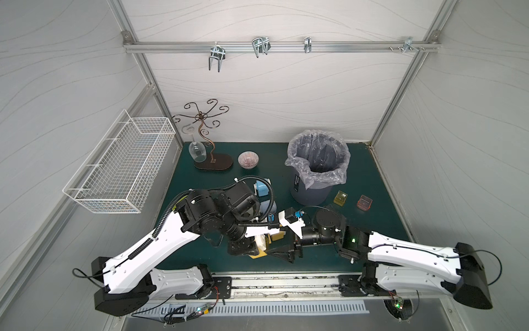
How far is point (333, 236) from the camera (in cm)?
52.8
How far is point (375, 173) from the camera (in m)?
1.124
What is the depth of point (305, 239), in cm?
57.3
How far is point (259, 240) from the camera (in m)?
0.556
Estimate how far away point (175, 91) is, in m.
0.988
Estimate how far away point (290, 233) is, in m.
0.599
